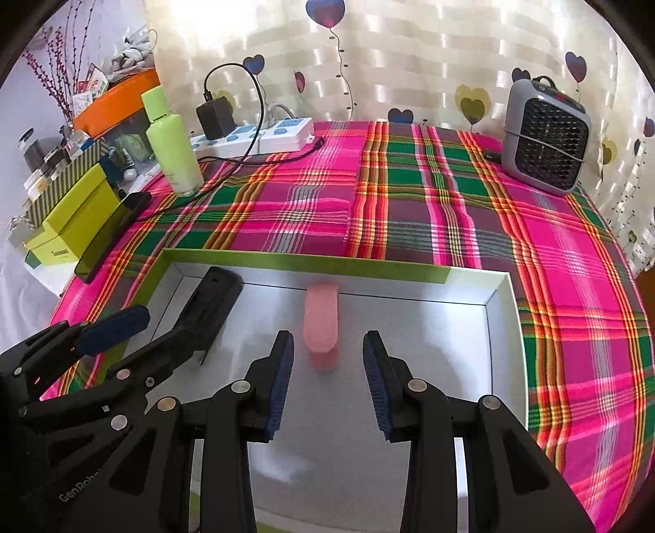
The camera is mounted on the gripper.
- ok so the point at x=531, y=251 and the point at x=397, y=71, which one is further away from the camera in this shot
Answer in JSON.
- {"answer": "point at x=397, y=71"}
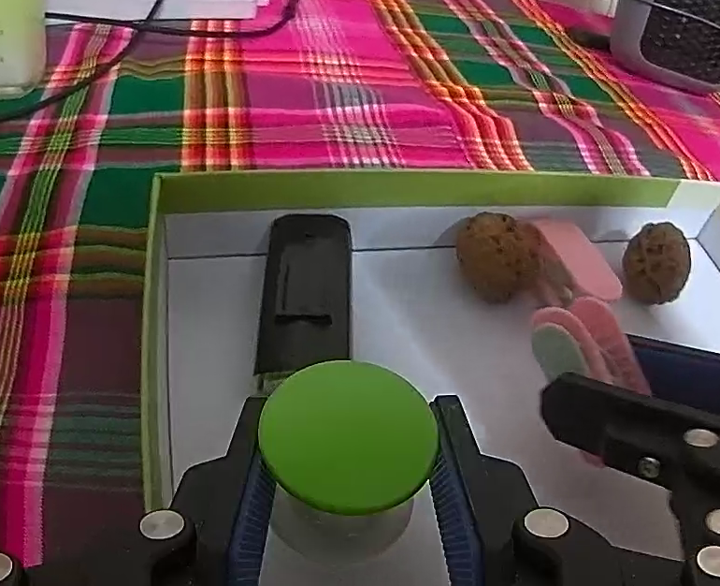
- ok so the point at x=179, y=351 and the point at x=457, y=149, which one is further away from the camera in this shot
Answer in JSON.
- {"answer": "point at x=457, y=149"}
